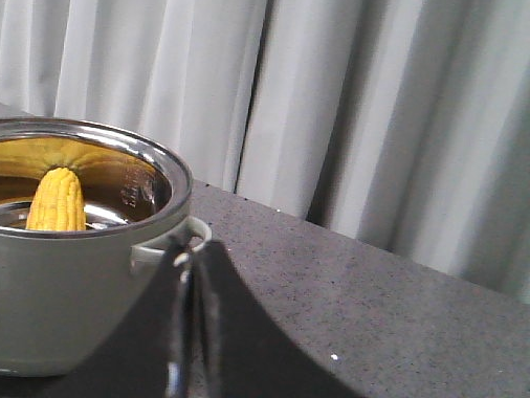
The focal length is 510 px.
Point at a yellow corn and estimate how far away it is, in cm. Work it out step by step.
Position in the image: (56, 199)
Opposite edges: (32, 199), (83, 199)
Apparent size = 83 - 32 = 51 px
Actual size ≈ 4.4 cm
Distance from the camera = focal length × actual size / apparent size = 510 × 4.4 / 51 = 44.0 cm
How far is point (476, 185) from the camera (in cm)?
63.2
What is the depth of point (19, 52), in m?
0.954
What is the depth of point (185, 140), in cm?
80.2
